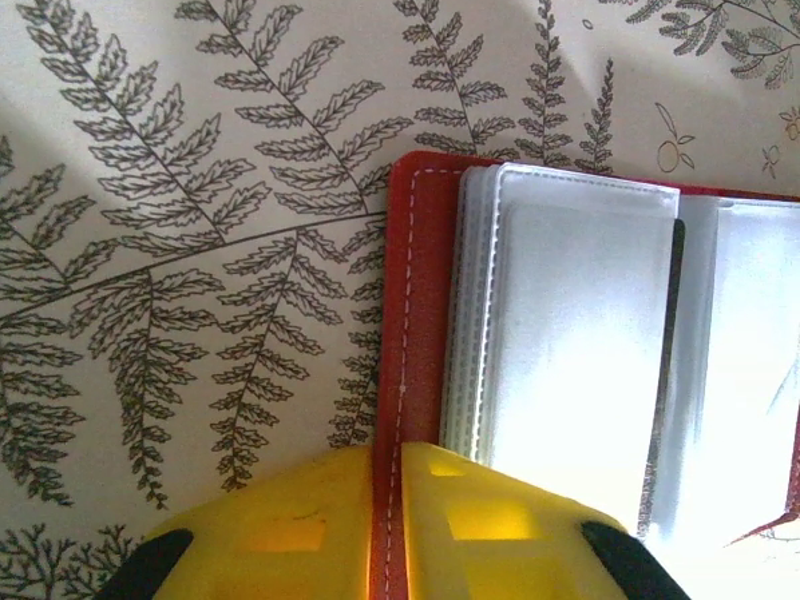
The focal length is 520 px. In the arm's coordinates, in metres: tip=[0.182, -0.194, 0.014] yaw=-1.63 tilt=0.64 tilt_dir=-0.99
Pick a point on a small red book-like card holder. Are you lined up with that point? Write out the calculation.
Small red book-like card holder: at (423, 178)
Going straight down, the gripper lands at: (378, 464)
Offset right in the image ≈ 0.008 m
Offset up in the image ≈ 0.052 m
Image right, in the arm's axes = (cos(yaw), sin(yaw)) = (cos(-1.63), sin(-1.63)) = (-0.059, -0.998)
Image up, in the arm's axes = (-sin(yaw), cos(yaw)) = (0.998, -0.059)
Move = offset right · image right + offset up · image up = 0.008 · (-0.059, -0.998) + 0.052 · (0.998, -0.059) = (0.051, -0.011) m
Goal = tip + move = (0.182, -0.194) + (0.051, -0.011) = (0.233, -0.205) m
Length of the move = √(0.051² + (-0.011)²) = 0.052 m
Lined up (within 0.02 m)? 0.052 ≥ 0.02, so no
